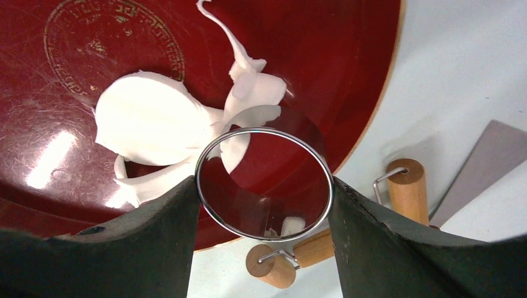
Suppose someone rolled the thin strip at pixel 235,45 directly at the grey scraper at pixel 481,164. Would it head toward the left or right of the photo?
right
Suppose the thin strip at pixel 235,45 and the grey scraper at pixel 481,164 traded spots. Would the thin strip at pixel 235,45 then be farther from the camera than the grey scraper at pixel 481,164?
yes
If this photo were flipped horizontally, which side would the wooden rolling pin at pixel 407,187 be on, right or left?
left
Supposing the image were spun a quarter turn twice, would the thin strip at pixel 235,45 lie to the left or right of the wooden rolling pin at pixel 407,187?
right
